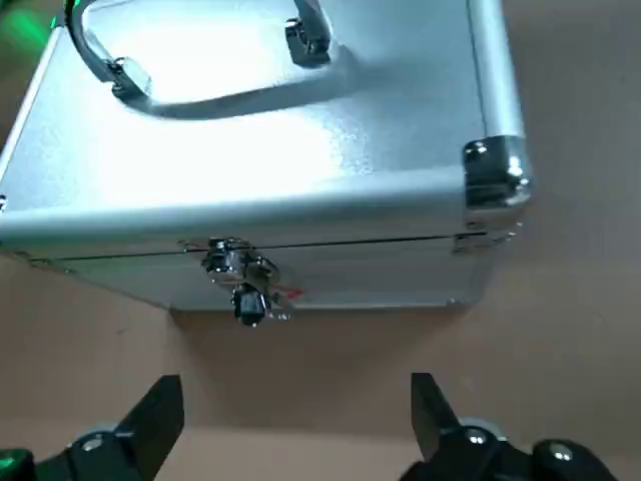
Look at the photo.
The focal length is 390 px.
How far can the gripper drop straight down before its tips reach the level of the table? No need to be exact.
4 in
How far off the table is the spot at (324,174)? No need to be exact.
6 in
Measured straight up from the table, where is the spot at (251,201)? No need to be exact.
6 in
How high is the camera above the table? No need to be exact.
11 in
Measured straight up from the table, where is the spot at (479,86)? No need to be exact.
6 in
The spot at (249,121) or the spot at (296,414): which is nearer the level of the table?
the spot at (296,414)
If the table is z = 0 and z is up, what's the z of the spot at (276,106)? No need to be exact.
6 in
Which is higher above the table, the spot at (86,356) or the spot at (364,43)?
the spot at (364,43)
